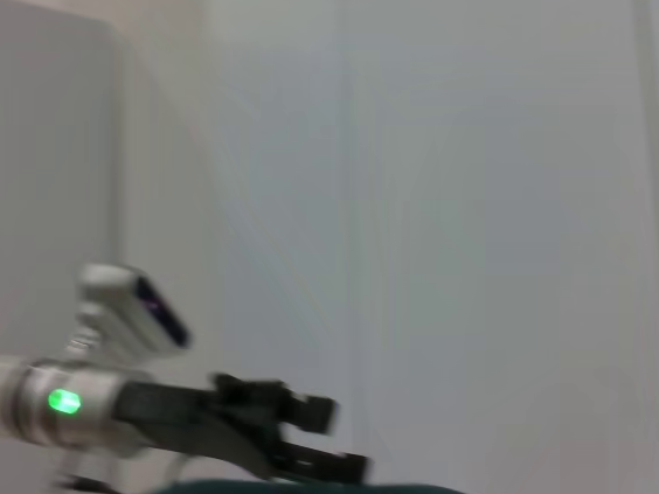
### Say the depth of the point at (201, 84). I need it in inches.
48.3 inches

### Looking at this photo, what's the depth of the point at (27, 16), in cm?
151.7 centimetres

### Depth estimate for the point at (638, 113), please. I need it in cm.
54.8 centimetres

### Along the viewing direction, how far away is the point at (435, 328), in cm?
72.0 centimetres

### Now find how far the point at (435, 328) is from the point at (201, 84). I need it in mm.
703 millimetres

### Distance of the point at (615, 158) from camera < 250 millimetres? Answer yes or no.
No

